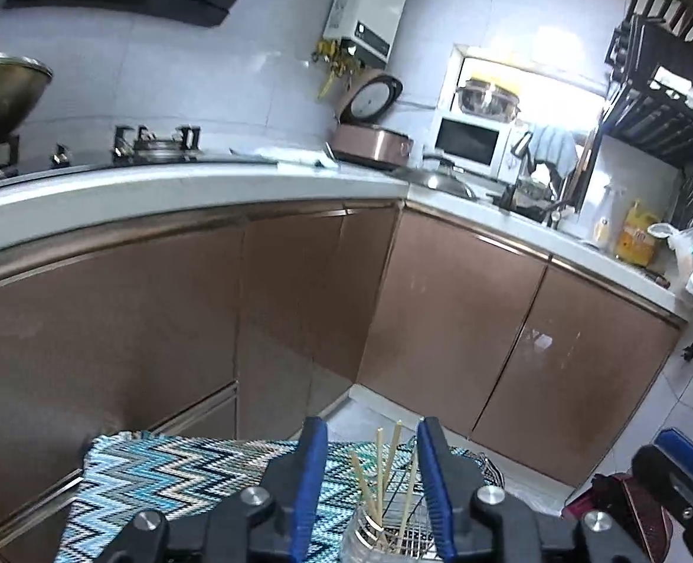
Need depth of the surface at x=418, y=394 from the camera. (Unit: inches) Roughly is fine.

45 inches.

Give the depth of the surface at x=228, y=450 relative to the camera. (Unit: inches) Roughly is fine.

17 inches.

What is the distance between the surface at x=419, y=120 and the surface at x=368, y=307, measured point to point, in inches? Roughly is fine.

36 inches.

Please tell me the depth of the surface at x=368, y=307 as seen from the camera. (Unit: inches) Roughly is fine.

43 inches.

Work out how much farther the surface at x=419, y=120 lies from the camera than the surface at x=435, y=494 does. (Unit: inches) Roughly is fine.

55 inches.

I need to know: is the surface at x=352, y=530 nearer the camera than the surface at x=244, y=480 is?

Yep.

